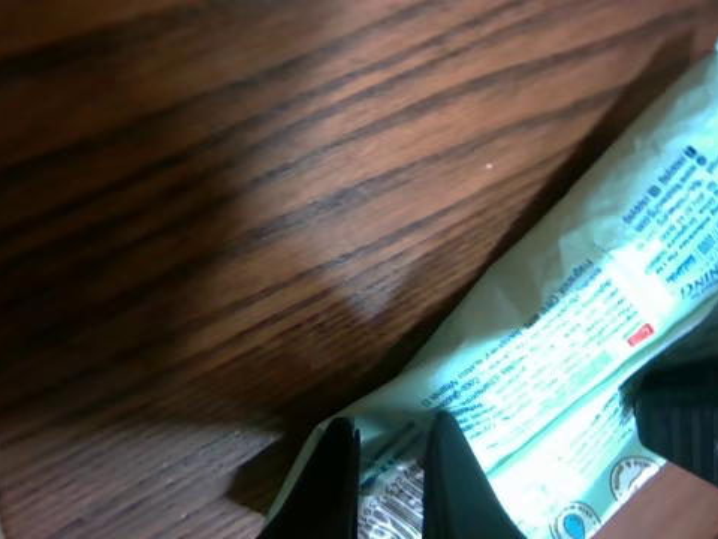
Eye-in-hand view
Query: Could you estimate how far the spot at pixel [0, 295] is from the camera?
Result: The camera is 2.5 inches from the spot at pixel [0, 295].
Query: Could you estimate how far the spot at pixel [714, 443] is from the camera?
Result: The camera is 3.6 inches from the spot at pixel [714, 443].
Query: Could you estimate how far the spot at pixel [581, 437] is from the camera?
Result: The camera is 3.9 inches from the spot at pixel [581, 437].
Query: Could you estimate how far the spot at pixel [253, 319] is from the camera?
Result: The camera is 3.2 inches from the spot at pixel [253, 319].
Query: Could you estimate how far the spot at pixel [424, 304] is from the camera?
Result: The camera is 3.7 inches from the spot at pixel [424, 304].
